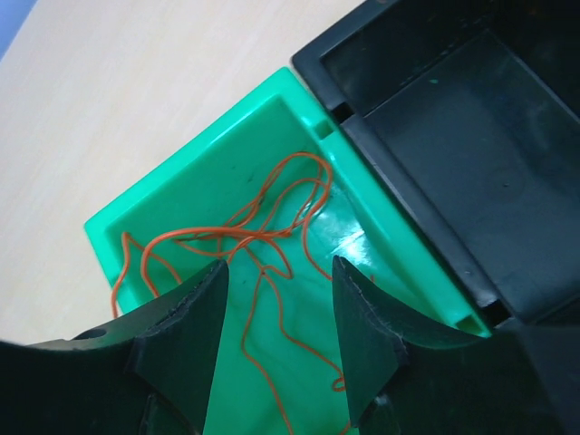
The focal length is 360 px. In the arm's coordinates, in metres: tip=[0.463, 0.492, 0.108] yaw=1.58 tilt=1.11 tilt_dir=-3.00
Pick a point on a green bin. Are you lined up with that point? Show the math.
Green bin: pixel (163, 208)
Going straight down, the gripper lands at: (312, 276)
Error right in the image: about -0.056 m
Error up in the image: about 0.030 m
Image right, in the arm's axes = (cos(yaw), sin(yaw)) = (cos(1.58), sin(1.58)) = (-0.009, 1.000)
Image up, in the arm's axes = (-sin(yaw), cos(yaw)) = (-1.000, -0.009)
Move = error right * image right + error up * image up = -0.056 * (-0.009, 1.000) + 0.030 * (-1.000, -0.009) = (-0.029, -0.056) m
Target = tip + move = (0.463, 0.492) + (-0.029, -0.056) = (0.434, 0.436) m
Length of the move = sqrt((-0.029)^2 + (-0.056)^2) = 0.063 m
Lined up (within 0.02 m)? 0.063 >= 0.02, so no
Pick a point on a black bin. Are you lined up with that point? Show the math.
Black bin: pixel (435, 117)
Going straight down, the gripper lands at: (312, 276)
Error right in the image: about 0.075 m
Error up in the image: about 0.086 m
Image right, in the arm's axes = (cos(yaw), sin(yaw)) = (cos(1.58), sin(1.58)) = (-0.009, 1.000)
Image up, in the arm's axes = (-sin(yaw), cos(yaw)) = (-1.000, -0.009)
Move = error right * image right + error up * image up = 0.075 * (-0.009, 1.000) + 0.086 * (-1.000, -0.009) = (-0.087, 0.074) m
Target = tip + move = (0.463, 0.492) + (-0.087, 0.074) = (0.376, 0.566) m
Length of the move = sqrt((-0.087)^2 + 0.074^2) = 0.114 m
Lined up (within 0.02 m)? 0.114 >= 0.02, so no
